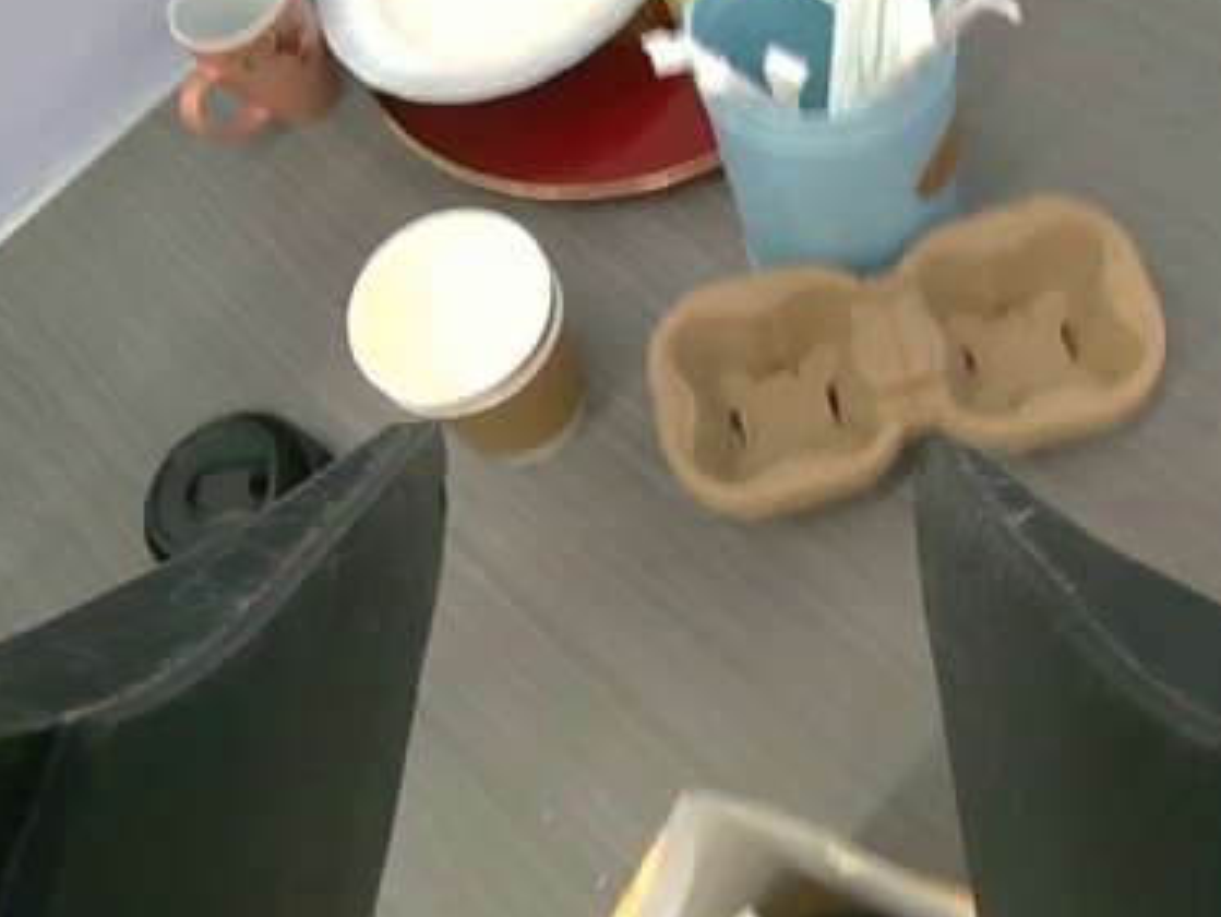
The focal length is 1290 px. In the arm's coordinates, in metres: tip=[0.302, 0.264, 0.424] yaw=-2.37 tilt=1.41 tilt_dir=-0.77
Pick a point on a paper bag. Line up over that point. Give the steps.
Paper bag: at (728, 856)
Going straight down, the gripper lands at: (883, 887)
Error right in the picture ≈ -0.020 m
Error up in the picture ≈ -0.020 m, after correcting for the viewing angle (in raw pixels, the point is above the landing spot)
Picture right, in the arm's axes = (cos(yaw), sin(yaw)) = (cos(-2.37), sin(-2.37)) = (-0.717, -0.697)
Picture up, in the arm's axes = (-sin(yaw), cos(yaw)) = (0.697, -0.717)
Move = error right × picture right + error up × picture up = -0.020 × (-0.717, -0.697) + (-0.020) × (0.697, -0.717) = (0.000, 0.028) m
New position = tip + move = (0.302, 0.264) + (0.000, 0.028) = (0.302, 0.292) m
Distance to move = √(0.000² + 0.028²) = 0.028 m
Already lined up (within 0.02 m)? 0.028 ≥ 0.02, so no
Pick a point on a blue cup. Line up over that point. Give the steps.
Blue cup: at (842, 188)
Going straight down, the gripper lands at: (883, 887)
Error right in the picture ≈ 0.008 m, after correcting for the viewing angle (in raw pixels, the point is left of the landing spot)
Error up in the picture ≈ 0.250 m
Picture right, in the arm's axes = (cos(yaw), sin(yaw)) = (cos(-2.37), sin(-2.37)) = (-0.717, -0.697)
Picture up, in the arm's axes = (-sin(yaw), cos(yaw)) = (0.697, -0.717)
Move = error right × picture right + error up × picture up = 0.008 × (-0.717, -0.697) + 0.250 × (0.697, -0.717) = (0.169, -0.185) m
New position = tip + move = (0.302, 0.264) + (0.169, -0.185) = (0.471, 0.079) m
Distance to move = √(0.169² + (-0.185)²) = 0.251 m
Already lined up (within 0.02 m)? 0.251 ≥ 0.02, so no
